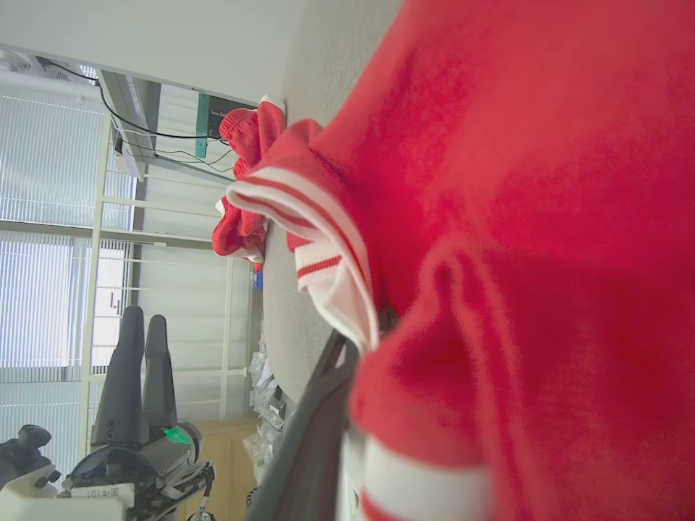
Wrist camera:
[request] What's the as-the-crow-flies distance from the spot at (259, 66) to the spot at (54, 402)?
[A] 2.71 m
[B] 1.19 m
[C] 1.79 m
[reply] C
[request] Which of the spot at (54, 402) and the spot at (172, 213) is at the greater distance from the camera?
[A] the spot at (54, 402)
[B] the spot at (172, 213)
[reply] B
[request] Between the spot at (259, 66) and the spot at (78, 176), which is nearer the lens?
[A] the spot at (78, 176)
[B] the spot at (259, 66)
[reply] B
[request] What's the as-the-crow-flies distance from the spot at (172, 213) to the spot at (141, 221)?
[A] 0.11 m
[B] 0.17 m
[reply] B
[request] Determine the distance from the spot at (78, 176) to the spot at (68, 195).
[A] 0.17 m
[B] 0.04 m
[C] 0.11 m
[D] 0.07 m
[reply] C
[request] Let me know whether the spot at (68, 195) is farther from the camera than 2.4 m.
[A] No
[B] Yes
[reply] A
